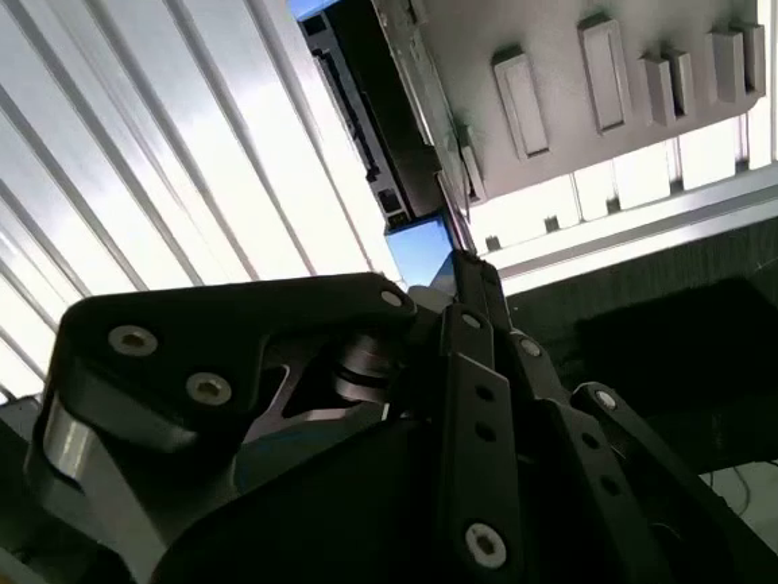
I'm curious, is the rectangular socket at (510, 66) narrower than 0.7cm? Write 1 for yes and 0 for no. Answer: 0
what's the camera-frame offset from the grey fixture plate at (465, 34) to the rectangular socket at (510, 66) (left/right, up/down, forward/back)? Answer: right by 2.3cm, down by 1.6cm, forward by 0.2cm
